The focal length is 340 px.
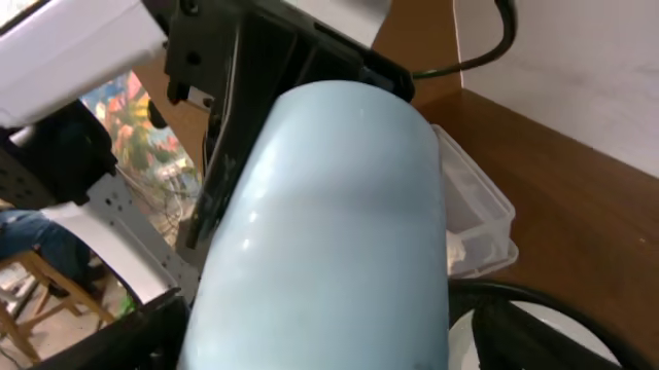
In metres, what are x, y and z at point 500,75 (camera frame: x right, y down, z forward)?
(0.436, -0.271, 0.830)

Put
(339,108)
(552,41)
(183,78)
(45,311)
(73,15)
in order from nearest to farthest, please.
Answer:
(339,108)
(183,78)
(73,15)
(552,41)
(45,311)

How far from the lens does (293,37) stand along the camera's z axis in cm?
11.8

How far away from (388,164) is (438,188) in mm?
20

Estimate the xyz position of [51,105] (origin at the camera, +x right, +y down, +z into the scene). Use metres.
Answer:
(-0.216, -0.062, 0.261)

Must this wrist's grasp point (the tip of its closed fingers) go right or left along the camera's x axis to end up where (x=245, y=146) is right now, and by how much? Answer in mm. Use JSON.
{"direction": "left", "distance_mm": 24}

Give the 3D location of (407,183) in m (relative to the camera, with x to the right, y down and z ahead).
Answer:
(0.020, 0.000, 0.083)

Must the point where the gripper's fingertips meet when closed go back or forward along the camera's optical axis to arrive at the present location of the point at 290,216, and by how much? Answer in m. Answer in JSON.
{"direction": "back", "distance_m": 0.021}

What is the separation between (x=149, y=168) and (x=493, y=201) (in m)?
2.48

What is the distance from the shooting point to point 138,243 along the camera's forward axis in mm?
375

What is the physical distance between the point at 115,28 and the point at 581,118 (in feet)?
2.52

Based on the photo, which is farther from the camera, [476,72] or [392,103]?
[476,72]

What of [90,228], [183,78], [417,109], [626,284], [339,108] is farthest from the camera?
[417,109]

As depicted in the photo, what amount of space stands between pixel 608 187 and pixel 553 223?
0.400 feet

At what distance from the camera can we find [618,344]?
1.217ft

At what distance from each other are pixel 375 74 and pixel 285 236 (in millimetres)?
103

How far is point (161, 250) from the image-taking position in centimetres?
40.3

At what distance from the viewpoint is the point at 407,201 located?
80 mm

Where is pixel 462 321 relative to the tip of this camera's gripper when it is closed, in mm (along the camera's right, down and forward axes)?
(184, 151, 352)

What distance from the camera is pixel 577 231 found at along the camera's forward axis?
51.9 cm

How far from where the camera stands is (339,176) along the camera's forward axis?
79 millimetres

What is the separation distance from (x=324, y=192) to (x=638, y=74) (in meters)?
0.67

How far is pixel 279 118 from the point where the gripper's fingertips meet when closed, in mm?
56

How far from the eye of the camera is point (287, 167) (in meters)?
0.08

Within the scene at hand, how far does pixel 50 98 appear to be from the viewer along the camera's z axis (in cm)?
25.5

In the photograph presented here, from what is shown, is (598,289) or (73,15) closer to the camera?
(73,15)

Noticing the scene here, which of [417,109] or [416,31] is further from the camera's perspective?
[417,109]
